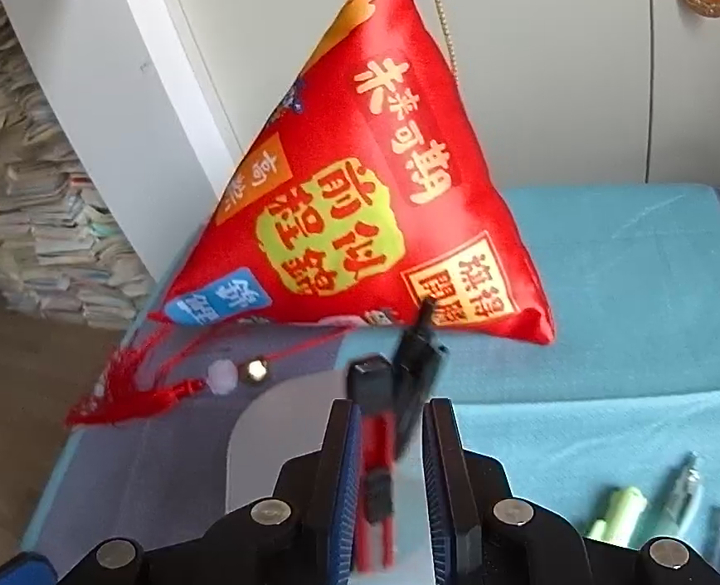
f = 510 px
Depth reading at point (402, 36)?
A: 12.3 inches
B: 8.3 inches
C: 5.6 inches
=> B
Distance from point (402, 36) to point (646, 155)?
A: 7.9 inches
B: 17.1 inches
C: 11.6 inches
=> B
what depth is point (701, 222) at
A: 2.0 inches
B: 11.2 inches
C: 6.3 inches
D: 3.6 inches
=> B
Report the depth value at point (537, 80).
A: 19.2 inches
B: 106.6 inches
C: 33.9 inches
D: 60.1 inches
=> A
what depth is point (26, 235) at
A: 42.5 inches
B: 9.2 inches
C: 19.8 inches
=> A
